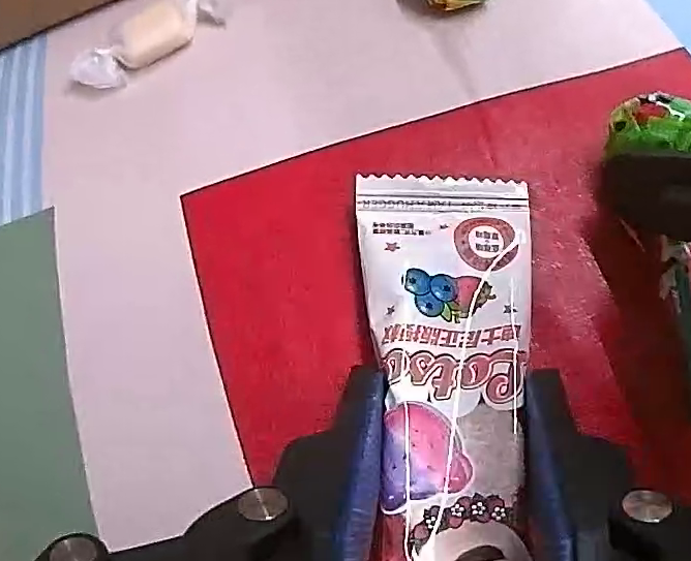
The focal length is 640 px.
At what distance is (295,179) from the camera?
0.516 ft

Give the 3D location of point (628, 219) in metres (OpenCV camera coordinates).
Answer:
(0.062, -0.013, 0.129)

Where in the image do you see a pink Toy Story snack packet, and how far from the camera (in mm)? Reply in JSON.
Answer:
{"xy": [450, 434], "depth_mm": 117}

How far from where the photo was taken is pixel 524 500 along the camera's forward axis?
0.110m

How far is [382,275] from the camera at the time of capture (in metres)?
0.133

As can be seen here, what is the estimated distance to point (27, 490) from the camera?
0.130 metres

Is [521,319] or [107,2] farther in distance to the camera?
[107,2]

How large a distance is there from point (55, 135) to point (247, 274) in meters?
0.081

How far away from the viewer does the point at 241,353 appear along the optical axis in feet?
0.457

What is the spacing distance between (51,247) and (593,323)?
137mm

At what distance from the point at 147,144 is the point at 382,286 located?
3.23 inches

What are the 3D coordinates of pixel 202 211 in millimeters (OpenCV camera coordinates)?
(-36, -17, 156)

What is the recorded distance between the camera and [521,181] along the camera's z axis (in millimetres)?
150

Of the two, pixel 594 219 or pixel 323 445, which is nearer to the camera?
pixel 323 445

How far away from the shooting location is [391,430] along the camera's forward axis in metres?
0.118

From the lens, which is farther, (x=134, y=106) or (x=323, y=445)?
(x=134, y=106)

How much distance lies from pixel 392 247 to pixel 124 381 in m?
0.068

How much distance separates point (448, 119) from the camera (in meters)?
0.160
